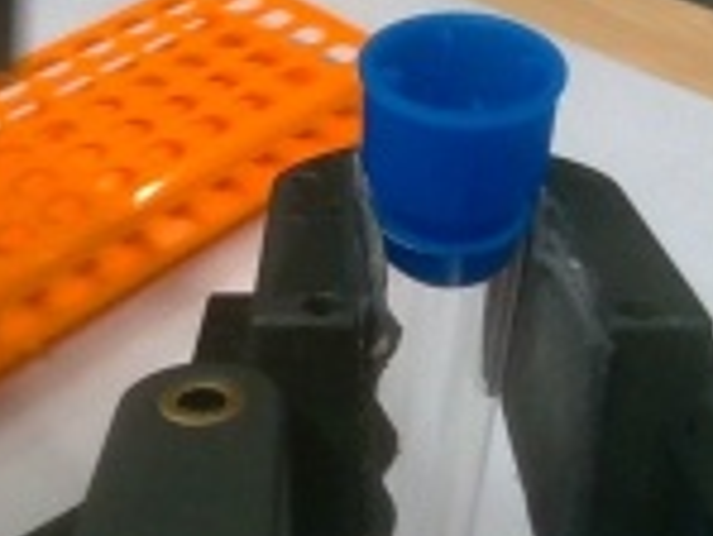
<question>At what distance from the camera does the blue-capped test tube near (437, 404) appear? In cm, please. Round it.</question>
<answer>About 8 cm</answer>
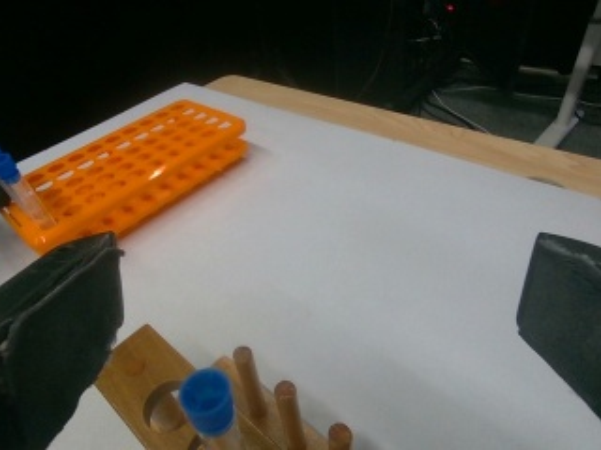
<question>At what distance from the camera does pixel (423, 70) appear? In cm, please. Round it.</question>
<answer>About 183 cm</answer>
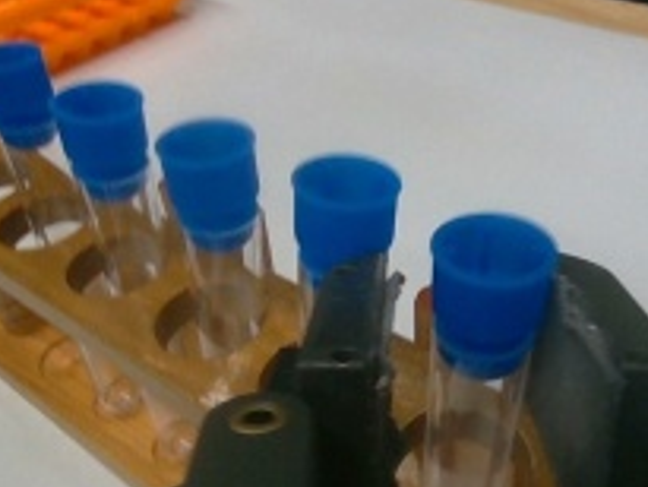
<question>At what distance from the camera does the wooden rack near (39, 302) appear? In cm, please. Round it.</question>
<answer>About 15 cm</answer>
